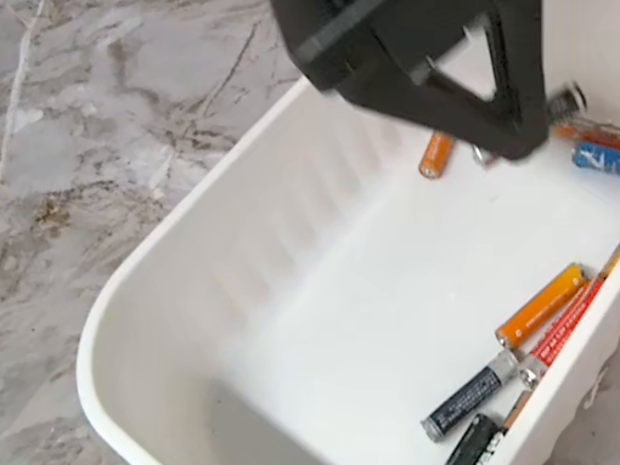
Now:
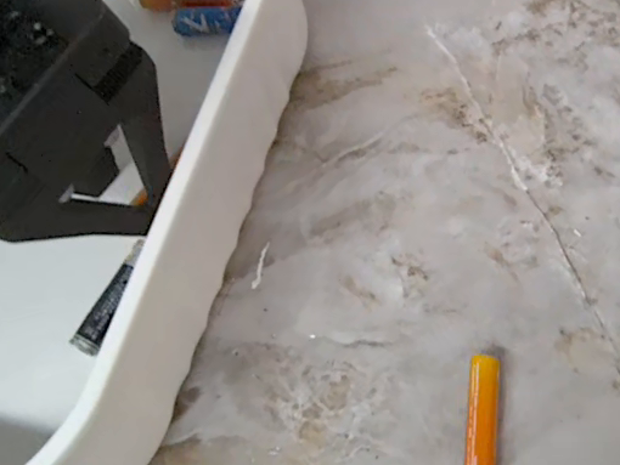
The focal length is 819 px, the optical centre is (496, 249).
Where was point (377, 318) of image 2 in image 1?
out of view
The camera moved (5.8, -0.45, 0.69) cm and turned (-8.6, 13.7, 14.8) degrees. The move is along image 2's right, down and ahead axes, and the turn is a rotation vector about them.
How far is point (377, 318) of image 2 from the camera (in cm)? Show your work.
Match in image 1: out of view, so can't triangulate
Estimated depth ≈ 29.6 cm
